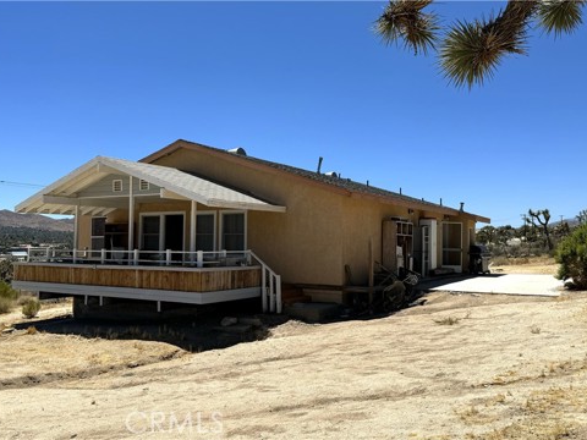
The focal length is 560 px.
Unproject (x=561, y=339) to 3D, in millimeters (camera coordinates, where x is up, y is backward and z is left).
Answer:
(-1886, -9027, -4239)

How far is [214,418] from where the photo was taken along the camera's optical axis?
21.6ft

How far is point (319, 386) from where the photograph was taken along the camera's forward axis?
7.67m

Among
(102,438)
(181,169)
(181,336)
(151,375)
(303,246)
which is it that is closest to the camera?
(102,438)

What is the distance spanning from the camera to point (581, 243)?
1560 centimetres

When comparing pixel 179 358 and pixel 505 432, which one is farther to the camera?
pixel 179 358

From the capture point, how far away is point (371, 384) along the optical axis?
7.52 m

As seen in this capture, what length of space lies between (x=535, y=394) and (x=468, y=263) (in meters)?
19.1

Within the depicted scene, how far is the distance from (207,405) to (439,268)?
1676cm

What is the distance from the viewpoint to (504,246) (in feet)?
147

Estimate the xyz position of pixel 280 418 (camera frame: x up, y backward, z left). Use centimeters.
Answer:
(-224, -633, 15)

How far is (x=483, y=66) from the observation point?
7.75 metres

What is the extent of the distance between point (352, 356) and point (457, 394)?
3164 millimetres

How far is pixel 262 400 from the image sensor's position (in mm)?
7240

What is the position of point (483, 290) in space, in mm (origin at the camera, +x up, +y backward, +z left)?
(-2014, -16266, -5434)

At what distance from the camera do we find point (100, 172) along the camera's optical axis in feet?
52.9

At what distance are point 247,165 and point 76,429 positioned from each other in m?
11.2

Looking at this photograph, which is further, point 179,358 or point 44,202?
point 44,202

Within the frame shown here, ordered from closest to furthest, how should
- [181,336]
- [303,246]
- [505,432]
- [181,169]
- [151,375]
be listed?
[505,432], [151,375], [181,336], [303,246], [181,169]

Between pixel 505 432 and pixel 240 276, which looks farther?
pixel 240 276

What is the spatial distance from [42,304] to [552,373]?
21.6 meters

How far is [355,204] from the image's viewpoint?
1598 centimetres

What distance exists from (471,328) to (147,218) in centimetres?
1189
